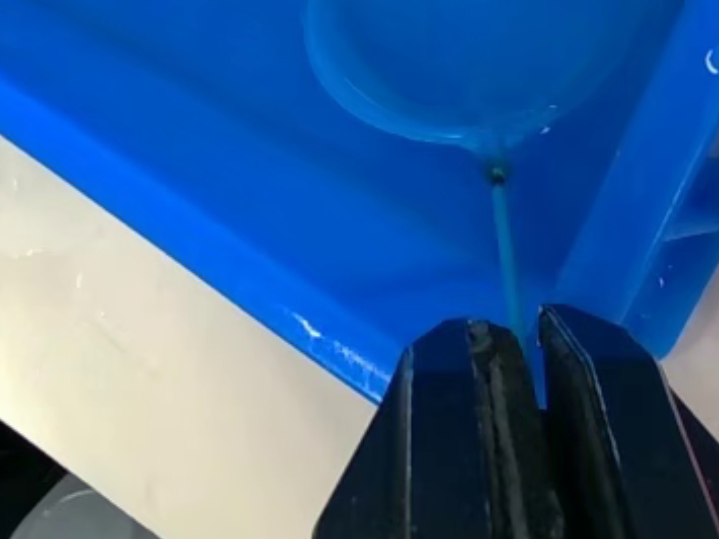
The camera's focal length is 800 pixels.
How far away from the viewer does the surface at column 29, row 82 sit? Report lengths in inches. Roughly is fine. 7
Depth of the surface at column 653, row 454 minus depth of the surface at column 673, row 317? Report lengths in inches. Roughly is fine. -3
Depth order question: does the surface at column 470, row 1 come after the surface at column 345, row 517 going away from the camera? yep
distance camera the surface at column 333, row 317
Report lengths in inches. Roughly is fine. 5
